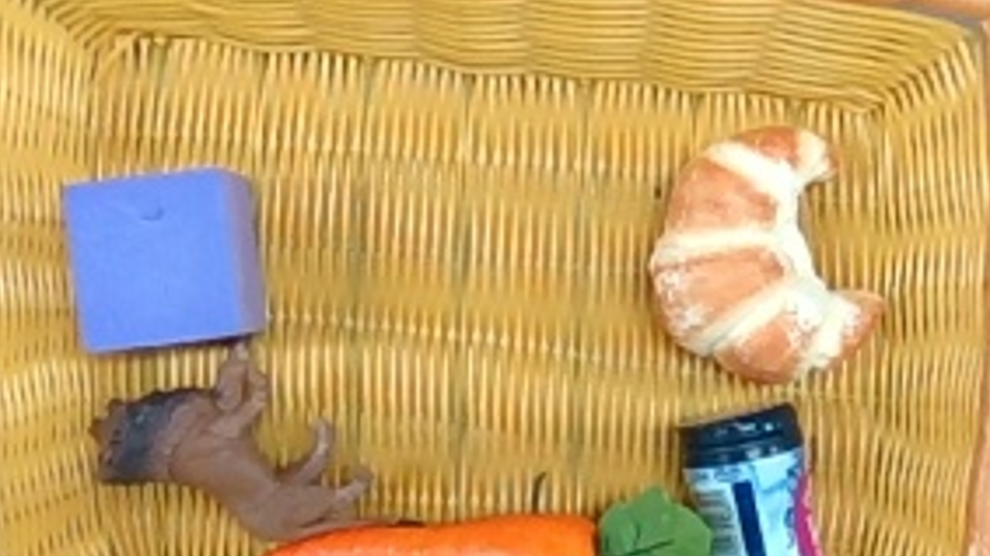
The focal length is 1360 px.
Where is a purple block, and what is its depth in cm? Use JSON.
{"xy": [166, 264], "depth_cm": 49.7}
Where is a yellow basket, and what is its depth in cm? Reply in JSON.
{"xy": [460, 120], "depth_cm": 54.8}
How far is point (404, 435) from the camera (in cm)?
56.6
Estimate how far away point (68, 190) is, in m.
0.49
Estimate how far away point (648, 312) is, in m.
0.56
